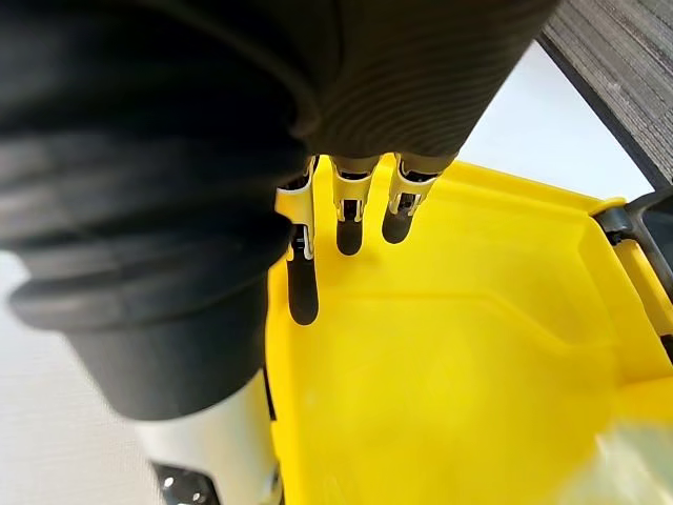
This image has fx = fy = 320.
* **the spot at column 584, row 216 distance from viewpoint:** 0.28m
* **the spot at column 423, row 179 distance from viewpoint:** 0.12m
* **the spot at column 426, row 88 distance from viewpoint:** 0.06m
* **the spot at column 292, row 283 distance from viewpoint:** 0.14m
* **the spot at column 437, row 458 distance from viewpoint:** 0.17m
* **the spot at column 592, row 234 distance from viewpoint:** 0.27m
